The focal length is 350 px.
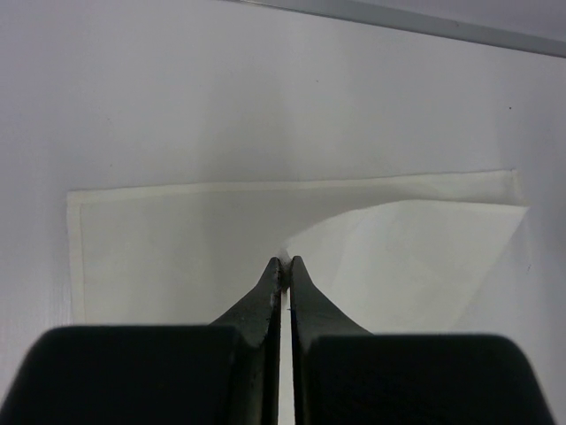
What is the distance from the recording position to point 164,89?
0.29 metres

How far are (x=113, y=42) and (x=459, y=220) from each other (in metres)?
0.39

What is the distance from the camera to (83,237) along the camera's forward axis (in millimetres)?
267

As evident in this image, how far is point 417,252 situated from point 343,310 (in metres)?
0.11

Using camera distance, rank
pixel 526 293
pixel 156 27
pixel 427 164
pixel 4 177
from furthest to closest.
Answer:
pixel 526 293
pixel 427 164
pixel 156 27
pixel 4 177

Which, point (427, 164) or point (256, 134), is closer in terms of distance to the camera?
point (256, 134)

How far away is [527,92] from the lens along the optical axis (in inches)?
17.59

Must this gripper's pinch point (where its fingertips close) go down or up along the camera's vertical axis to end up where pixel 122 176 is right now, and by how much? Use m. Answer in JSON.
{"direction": "up", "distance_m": 0.049}

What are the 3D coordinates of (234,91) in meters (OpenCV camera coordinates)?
(-0.048, -0.111, 0.315)

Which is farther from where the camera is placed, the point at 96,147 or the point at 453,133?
the point at 453,133

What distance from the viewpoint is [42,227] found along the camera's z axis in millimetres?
259

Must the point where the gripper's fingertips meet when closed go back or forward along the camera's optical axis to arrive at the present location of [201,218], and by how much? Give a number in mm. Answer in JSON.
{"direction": "forward", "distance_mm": 148}

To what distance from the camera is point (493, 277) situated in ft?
1.33

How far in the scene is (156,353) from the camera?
0.03m

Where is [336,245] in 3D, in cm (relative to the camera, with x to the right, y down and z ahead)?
(4.7, 3.1, 33.5)

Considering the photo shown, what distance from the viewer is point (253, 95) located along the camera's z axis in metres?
0.32

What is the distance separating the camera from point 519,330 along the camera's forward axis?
0.41 m

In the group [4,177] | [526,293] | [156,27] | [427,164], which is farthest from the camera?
[526,293]

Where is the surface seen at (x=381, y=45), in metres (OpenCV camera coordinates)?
(0.102, -0.183, 0.374)

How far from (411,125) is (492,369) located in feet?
1.26

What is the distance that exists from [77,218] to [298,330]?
0.26m

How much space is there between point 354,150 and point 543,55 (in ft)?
1.10

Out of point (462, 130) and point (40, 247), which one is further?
point (462, 130)

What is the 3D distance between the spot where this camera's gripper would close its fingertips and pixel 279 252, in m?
0.17

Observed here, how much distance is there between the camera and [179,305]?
28.7cm

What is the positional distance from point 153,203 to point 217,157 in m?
0.07

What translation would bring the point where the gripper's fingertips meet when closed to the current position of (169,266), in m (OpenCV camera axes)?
(-0.097, 0.025, 0.137)
